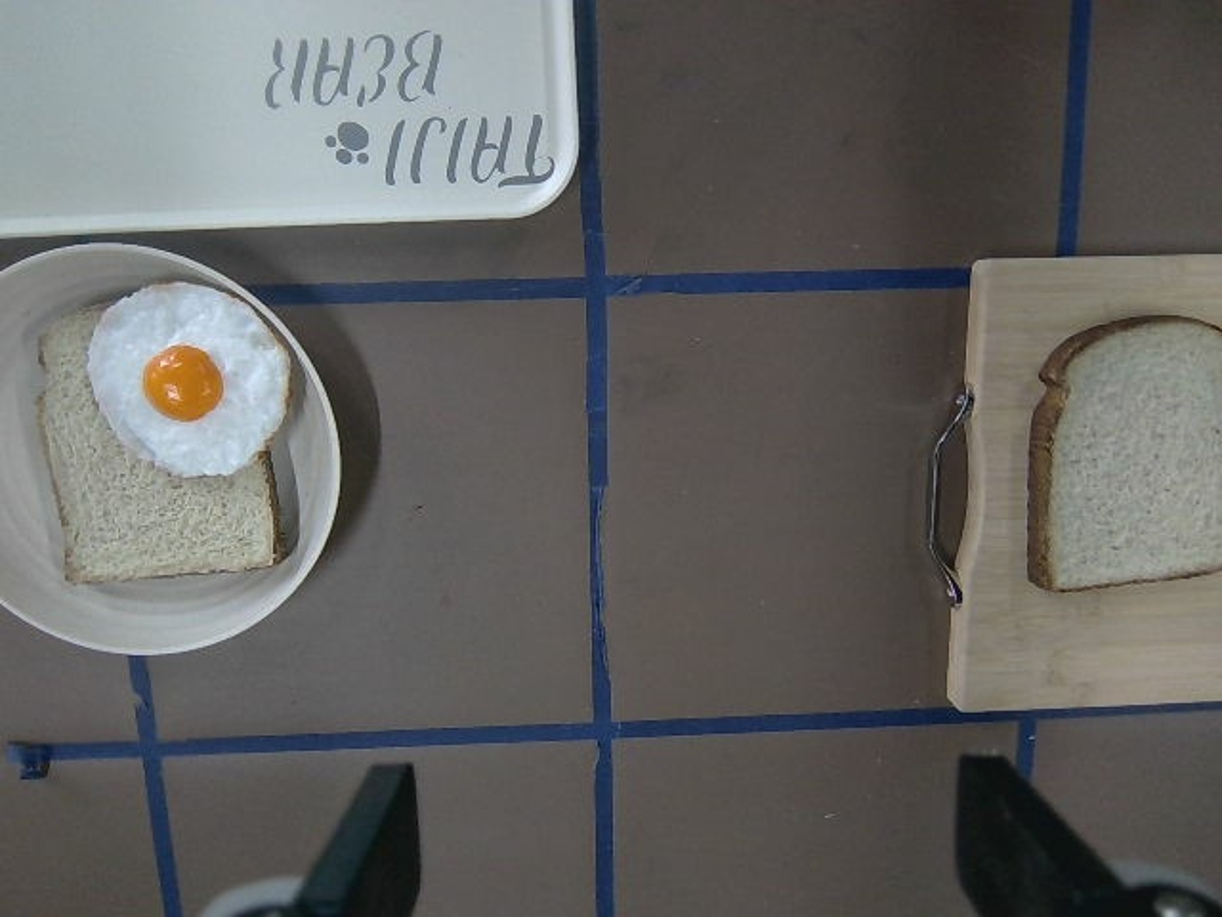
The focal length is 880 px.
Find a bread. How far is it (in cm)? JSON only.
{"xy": [1127, 421], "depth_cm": 44.1}
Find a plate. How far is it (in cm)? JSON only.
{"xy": [176, 612], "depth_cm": 45.3}
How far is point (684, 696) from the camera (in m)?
0.484
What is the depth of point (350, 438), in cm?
45.2
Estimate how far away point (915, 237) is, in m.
0.443
